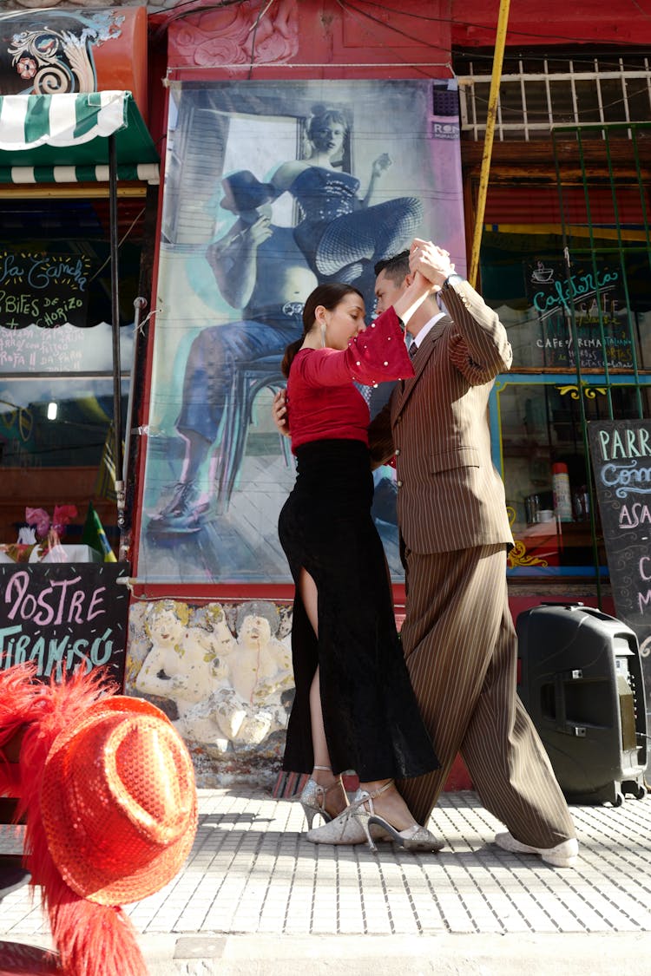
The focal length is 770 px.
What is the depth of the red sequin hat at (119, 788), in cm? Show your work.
Edge pixels: (119, 695), (119, 907)
Real size ≈ 21.1 cm
Size in pixels = 907 - 695 = 212 px
Depth = focal length · real size / size in pixels = 770 · 21.1 / 212 = 76.6 cm
